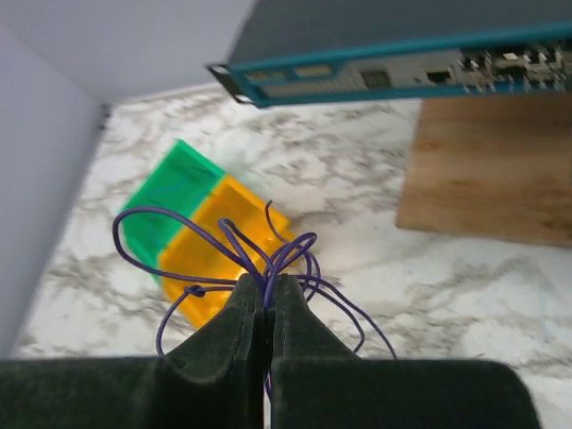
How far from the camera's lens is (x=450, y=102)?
1.719 ft

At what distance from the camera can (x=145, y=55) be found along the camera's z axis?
0.734m

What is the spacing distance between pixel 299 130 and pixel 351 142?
9.0 cm

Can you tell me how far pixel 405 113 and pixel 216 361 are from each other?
0.542 m

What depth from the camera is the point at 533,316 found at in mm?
401

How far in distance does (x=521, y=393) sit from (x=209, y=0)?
25.83 inches

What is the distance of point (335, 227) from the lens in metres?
0.534

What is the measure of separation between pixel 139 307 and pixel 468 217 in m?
0.469

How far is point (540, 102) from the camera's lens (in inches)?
18.62

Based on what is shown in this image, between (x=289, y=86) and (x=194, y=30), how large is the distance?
45.3 centimetres

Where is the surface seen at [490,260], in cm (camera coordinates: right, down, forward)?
(21.8, 4.9, 43.9)

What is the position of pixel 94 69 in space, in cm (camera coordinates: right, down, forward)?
(-36.7, -27.7, 80.3)

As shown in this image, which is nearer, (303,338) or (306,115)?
(303,338)

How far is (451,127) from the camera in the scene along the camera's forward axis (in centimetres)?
50.8

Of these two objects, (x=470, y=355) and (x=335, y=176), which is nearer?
(x=470, y=355)

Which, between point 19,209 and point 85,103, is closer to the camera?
point 19,209

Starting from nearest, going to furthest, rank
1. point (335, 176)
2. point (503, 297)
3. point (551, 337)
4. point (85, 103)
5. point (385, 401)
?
point (385, 401), point (551, 337), point (503, 297), point (335, 176), point (85, 103)

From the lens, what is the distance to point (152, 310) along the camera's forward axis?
0.605 m

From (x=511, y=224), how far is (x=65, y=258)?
2.296 ft

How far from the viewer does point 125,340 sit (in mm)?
604

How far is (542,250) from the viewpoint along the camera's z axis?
0.422m

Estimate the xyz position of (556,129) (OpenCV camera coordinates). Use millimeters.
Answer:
(296, -93, 453)

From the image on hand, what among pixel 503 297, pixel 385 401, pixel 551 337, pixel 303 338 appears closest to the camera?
pixel 385 401
